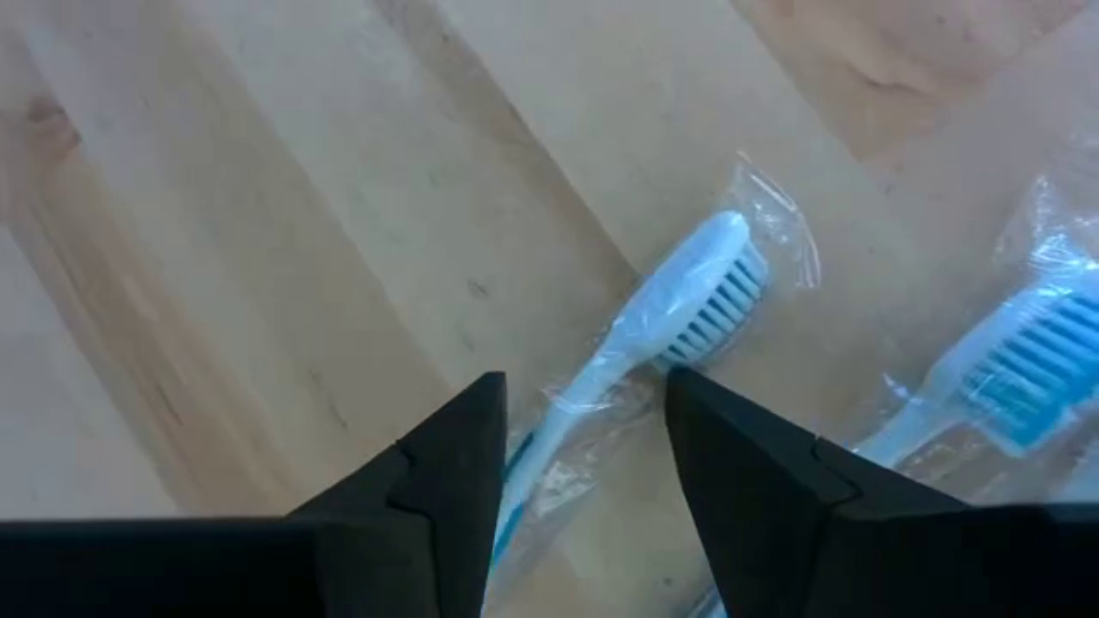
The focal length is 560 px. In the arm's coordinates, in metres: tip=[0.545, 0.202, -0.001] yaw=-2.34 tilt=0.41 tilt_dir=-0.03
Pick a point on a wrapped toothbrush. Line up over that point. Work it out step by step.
Wrapped toothbrush: at (661, 330)
Going straight down, the gripper lands at: (600, 397)
Error right in the picture ≈ 0.012 m
Error up in the picture ≈ 0.015 m
Picture right, in the arm's axes = (cos(yaw), sin(yaw)) = (cos(-2.34), sin(-2.34)) = (-0.696, -0.718)
Picture up, in the arm's axes = (-sin(yaw), cos(yaw)) = (0.718, -0.696)
Move = error right · picture right + error up · picture up = 0.012 · (-0.696, -0.718) + 0.015 · (0.718, -0.696) = (0.002, -0.019) m
Target = tip + move = (0.545, 0.202) + (0.002, -0.019) = (0.547, 0.183) m
Distance to move = √(0.002² + (-0.019)²) = 0.019 m
Lined up before the move (within 0.02 m)? 0.019 < 0.02, so yes
